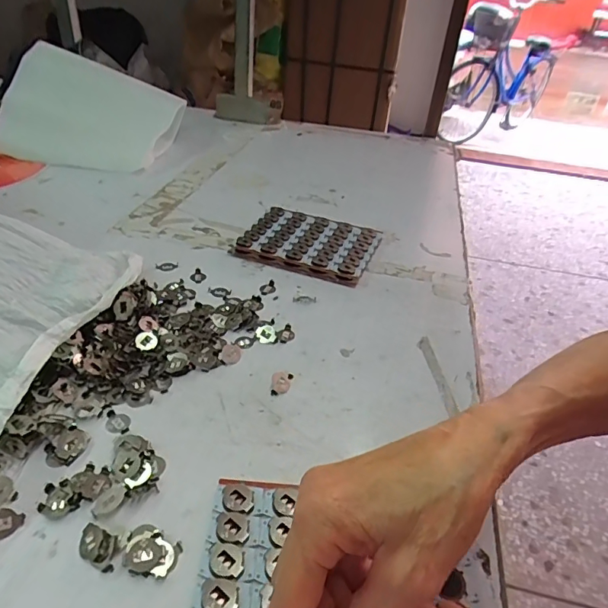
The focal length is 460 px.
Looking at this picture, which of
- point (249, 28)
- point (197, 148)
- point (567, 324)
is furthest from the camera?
point (567, 324)

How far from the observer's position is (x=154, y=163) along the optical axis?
0.724 metres

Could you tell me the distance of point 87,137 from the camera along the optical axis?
2.462 ft

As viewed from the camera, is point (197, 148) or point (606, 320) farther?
point (606, 320)

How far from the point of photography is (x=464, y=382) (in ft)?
1.235

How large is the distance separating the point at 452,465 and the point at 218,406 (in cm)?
19.5

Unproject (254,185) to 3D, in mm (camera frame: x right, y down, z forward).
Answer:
(-72, -171, 671)

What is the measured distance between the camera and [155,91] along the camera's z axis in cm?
73.1

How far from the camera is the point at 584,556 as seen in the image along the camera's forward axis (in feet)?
3.521

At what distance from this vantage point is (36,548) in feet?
0.829

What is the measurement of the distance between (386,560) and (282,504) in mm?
102

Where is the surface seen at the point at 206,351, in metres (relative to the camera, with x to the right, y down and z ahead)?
(-0.081, 0.040, 0.385)

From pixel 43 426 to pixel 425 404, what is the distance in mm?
271

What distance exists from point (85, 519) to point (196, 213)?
0.410 m

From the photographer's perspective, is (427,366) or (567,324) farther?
(567,324)

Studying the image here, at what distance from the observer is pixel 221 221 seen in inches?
23.07

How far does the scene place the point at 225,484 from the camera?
28.6cm

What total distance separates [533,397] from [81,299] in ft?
1.054

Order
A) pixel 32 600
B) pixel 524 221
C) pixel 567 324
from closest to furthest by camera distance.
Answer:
pixel 32 600 → pixel 567 324 → pixel 524 221

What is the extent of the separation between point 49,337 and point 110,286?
0.076 metres

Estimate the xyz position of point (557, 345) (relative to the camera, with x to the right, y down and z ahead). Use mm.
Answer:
(973, 159, 1782)

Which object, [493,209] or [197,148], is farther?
[493,209]

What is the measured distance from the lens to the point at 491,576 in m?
0.255
